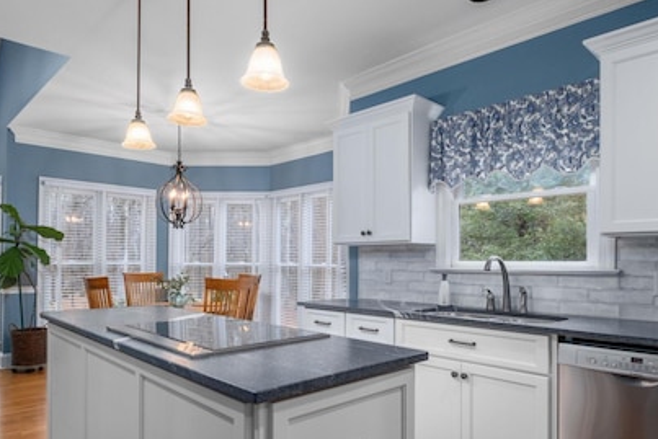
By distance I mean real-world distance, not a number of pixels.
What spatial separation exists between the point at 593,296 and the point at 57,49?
12.7 ft

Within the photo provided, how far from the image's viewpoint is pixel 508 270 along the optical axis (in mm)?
3048

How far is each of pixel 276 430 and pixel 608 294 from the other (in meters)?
2.18

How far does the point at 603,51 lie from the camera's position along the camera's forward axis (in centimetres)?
251

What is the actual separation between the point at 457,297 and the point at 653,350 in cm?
135

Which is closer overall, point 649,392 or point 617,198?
point 649,392

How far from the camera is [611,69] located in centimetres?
247

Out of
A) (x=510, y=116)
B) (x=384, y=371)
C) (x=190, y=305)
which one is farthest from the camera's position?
(x=190, y=305)

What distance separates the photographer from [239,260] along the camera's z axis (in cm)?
679

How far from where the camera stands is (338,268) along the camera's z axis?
229 inches

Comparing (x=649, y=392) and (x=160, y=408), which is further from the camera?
(x=649, y=392)

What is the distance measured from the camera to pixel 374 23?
10.4 ft

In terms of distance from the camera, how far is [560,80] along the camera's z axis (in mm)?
2891

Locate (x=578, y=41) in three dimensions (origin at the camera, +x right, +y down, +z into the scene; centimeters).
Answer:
(140, -99, 285)

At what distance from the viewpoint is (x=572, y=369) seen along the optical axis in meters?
2.20

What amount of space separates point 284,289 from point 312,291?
0.52m

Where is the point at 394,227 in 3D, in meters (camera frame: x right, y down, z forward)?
(0.44, 0.06, 3.36)

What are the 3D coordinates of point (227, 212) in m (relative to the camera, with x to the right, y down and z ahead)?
(-1.45, -0.08, 6.86)

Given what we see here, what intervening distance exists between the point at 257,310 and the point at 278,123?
2.69 meters

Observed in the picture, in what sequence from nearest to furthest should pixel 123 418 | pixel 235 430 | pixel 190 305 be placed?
pixel 235 430 → pixel 123 418 → pixel 190 305

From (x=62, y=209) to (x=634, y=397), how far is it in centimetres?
586

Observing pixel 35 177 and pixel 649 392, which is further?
pixel 35 177

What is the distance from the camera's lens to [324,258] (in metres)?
6.07
